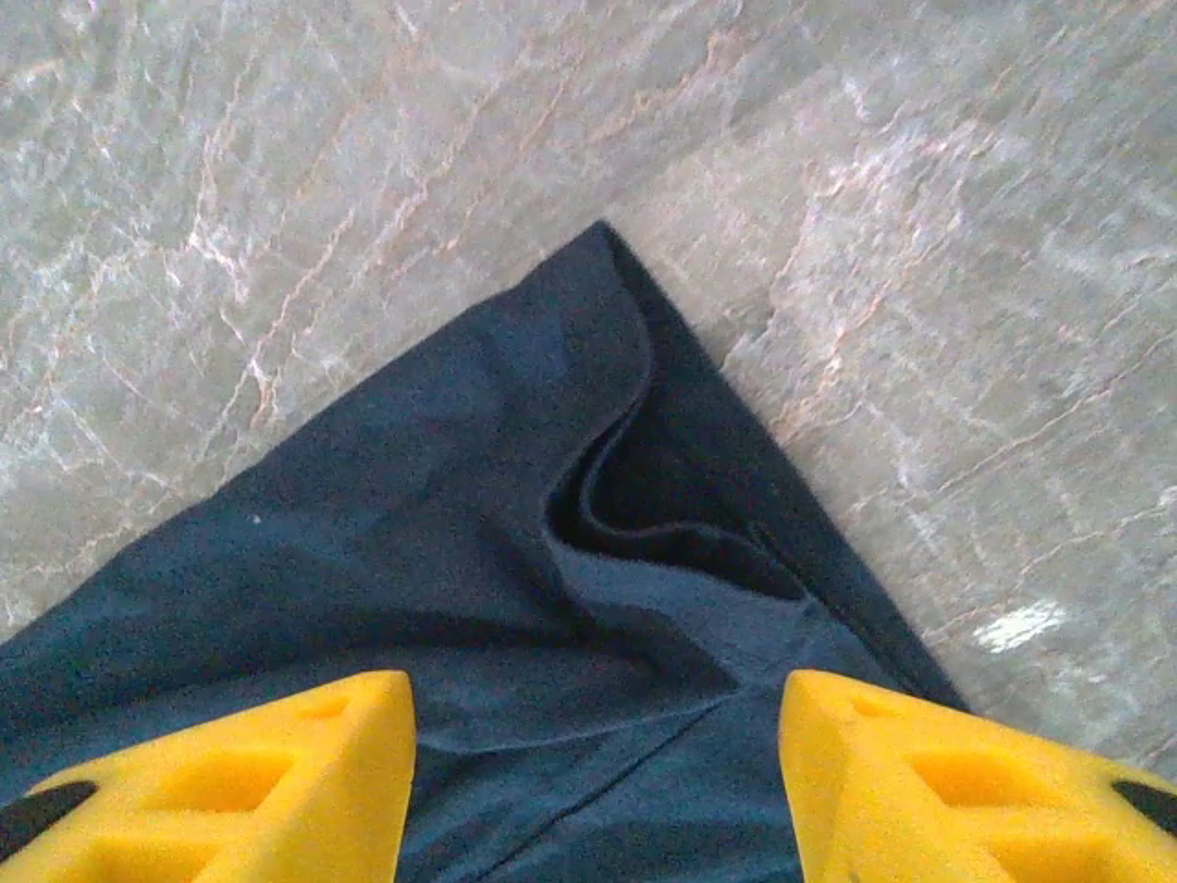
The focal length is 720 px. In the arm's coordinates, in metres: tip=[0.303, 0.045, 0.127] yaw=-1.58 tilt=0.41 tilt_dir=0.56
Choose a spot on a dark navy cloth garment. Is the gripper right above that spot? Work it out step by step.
Dark navy cloth garment: at (545, 519)
Where the gripper would land: (682, 536)
Error right in the picture ≈ -0.032 m
Error up in the picture ≈ 0.006 m
Picture right, in the arm's axes = (cos(yaw), sin(yaw)) = (cos(-1.58), sin(-1.58)) = (-0.009, -1.000)
Picture up, in the arm's axes = (-sin(yaw), cos(yaw)) = (1.000, -0.009)
Move = error right · picture right + error up · picture up = -0.032 · (-0.009, -1.000) + 0.006 · (1.000, -0.009) = (0.006, 0.032) m
Target = tip + move = (0.303, 0.045) + (0.006, 0.032) = (0.309, 0.077) m
Distance to move = √(0.006² + 0.032²) = 0.033 m
Lined up (within 0.02 m)? 0.033 ≥ 0.02, so no
